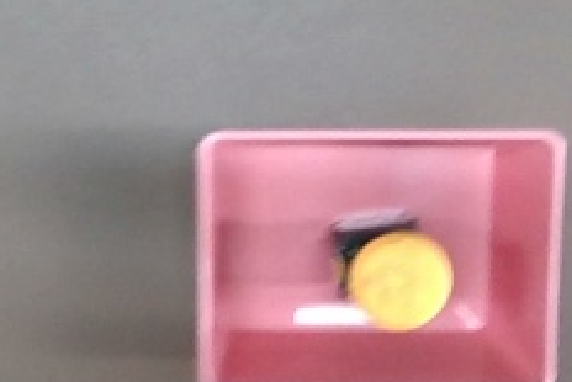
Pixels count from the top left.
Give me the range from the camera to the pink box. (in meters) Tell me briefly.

The distance from the camera to the pink box is 0.447 m.

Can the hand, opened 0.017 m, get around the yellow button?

No

